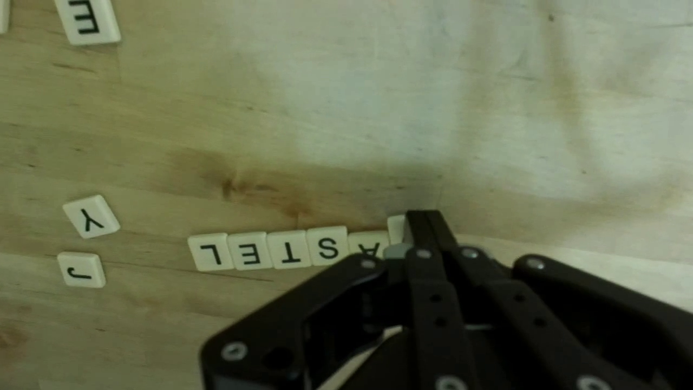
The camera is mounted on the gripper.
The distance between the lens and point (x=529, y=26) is 141 mm.
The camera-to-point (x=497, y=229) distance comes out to 178 mm.
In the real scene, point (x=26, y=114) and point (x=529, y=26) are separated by 202 mm, point to point.
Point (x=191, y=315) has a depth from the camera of 212 mm.
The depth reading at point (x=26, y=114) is 166 mm.
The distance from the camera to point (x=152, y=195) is 180 mm.
